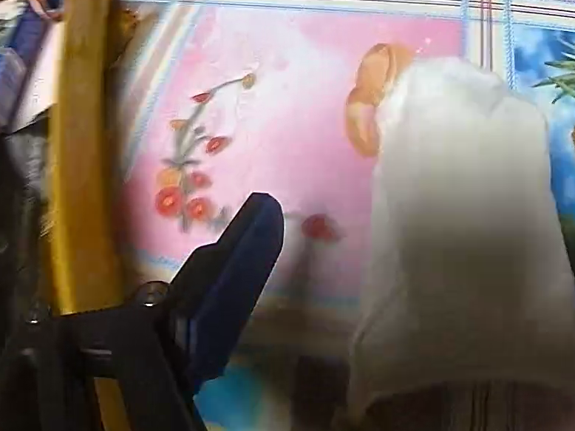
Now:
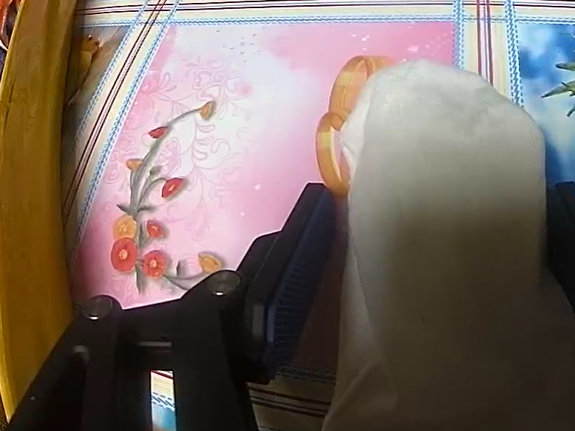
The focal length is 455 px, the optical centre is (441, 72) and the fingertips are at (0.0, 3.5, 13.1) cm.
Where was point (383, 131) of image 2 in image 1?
[418, 112]
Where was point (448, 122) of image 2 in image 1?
[472, 108]
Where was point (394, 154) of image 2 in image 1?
[428, 131]
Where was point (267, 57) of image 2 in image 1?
[300, 39]
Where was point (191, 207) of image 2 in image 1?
[235, 161]
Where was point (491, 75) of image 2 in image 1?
[491, 66]
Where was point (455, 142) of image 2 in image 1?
[477, 125]
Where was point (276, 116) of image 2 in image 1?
[310, 89]
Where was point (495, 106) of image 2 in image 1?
[508, 97]
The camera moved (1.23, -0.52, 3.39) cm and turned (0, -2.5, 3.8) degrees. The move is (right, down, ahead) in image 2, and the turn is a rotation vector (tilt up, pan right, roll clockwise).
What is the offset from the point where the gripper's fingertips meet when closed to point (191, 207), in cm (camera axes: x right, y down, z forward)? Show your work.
In image 1: (235, 161)
Lens distortion: too large to triangulate
Depth by eye ≈ 12.7 cm
Right of the camera ≈ -8.1 cm
Down from the camera ≈ 4.4 cm
From the fingertips = (right, down, depth) − fingertips = (-8.1, 4.4, 12.7) − (0.0, 3.5, 13.1) = (-8.1, 0.9, -0.4) cm
Between the fingers? no
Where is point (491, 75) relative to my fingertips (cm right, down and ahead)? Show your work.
In image 1: (491, 66)
Lens distortion: small
With the camera's turn undone = (491, 66) rotated by (0, 2.5, -3.8) degrees = (511, 62)
Parallax in x = 511 − 491 = 20 px
Pixels from centre = 511 − 441 = 70 px
Depth = (focal length × move right − pixels from centre × move ahead) ÷ parallax = (455 × 1.23 − 70 × 3.39) ÷ 20 = (559.65 − 237.3) ÷ 20 = 322.35 ÷ 20 = 16.1 cm
Right of the camera = (x − centre x) × depth ÷ focal length = (491 − 441) × 16.1 ÷ 455 = 1.8 cm
Down from the camera = (y − centre y) × depth ÷ focal length = (75 − 72) × 16.1 ÷ 455 = 0.1 cm
From the fingertips = (right, down, depth) − fingertips = (1.8, 0.1, 16.1) − (0.0, 3.5, 13.1) = (1.8, -3.4, 3.0) cm
Between the fingers? no
